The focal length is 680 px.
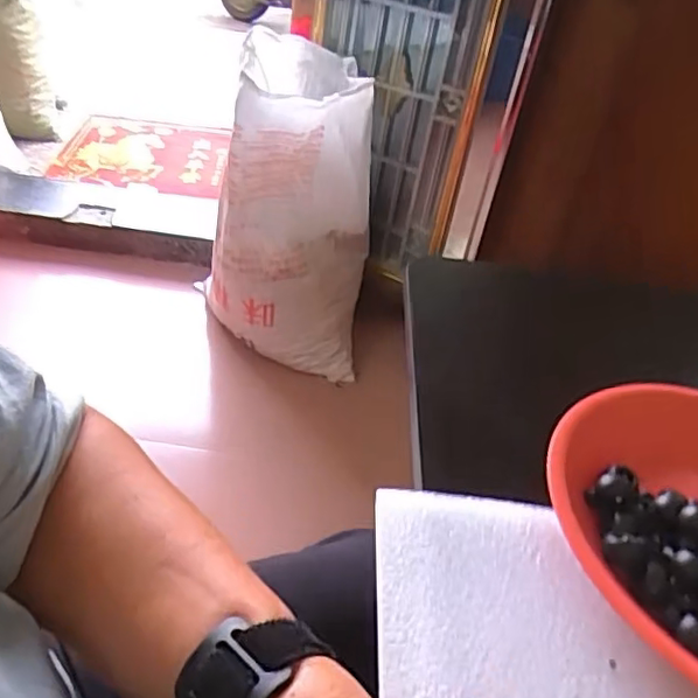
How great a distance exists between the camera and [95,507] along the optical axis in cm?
30.4

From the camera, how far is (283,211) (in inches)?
49.32

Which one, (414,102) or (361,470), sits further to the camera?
(361,470)

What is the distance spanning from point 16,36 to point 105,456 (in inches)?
77.35

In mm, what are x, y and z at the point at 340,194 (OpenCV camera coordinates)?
(-17, -287, 1231)

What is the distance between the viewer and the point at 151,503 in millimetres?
309

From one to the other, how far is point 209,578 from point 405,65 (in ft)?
3.960

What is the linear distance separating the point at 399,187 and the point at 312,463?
25.50 inches

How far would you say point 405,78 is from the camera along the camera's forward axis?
1336mm

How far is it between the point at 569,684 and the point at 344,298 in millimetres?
1125

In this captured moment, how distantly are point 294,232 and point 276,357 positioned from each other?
1.035 ft

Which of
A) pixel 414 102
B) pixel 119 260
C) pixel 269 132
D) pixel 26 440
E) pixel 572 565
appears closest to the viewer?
pixel 26 440

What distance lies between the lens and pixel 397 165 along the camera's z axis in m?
1.347

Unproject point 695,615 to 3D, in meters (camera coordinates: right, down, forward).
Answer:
(0.152, 0.117, 0.323)

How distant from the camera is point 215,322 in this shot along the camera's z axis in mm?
1524

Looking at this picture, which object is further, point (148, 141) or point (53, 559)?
point (148, 141)

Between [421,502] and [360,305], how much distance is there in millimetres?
1057

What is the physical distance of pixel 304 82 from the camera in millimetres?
1342

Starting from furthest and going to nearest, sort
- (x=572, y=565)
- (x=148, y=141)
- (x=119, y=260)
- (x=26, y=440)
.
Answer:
1. (x=148, y=141)
2. (x=119, y=260)
3. (x=572, y=565)
4. (x=26, y=440)

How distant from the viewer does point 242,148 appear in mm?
1141

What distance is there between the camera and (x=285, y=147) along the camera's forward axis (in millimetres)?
1140

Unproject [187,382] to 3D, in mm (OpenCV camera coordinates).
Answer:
(-453, 90, 1878)

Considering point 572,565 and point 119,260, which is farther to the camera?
point 119,260
